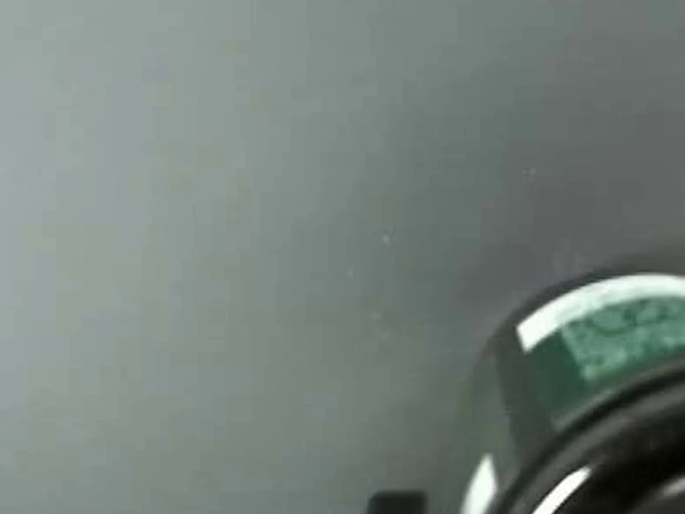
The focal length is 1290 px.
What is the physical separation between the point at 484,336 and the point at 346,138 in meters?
0.046

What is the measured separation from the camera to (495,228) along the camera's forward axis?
0.820ft

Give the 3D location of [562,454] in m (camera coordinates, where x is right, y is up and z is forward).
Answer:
(0.025, -0.023, 0.145)

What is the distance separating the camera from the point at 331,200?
0.825 ft

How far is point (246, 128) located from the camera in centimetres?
25.0

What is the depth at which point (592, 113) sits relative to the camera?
24.6 centimetres

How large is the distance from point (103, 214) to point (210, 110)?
0.028 meters

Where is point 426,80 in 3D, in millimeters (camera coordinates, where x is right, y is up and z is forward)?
(16, 33, 247)

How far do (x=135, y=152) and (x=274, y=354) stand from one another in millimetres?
46

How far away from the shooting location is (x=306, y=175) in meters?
0.251

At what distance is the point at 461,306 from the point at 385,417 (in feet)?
0.088

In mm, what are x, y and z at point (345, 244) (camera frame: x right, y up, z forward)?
(1, 2, 252)

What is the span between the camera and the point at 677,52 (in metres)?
0.243

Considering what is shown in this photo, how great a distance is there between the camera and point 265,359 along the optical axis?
0.256m

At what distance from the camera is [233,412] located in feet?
0.843

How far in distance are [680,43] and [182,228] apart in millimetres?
100

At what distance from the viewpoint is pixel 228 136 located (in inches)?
9.84
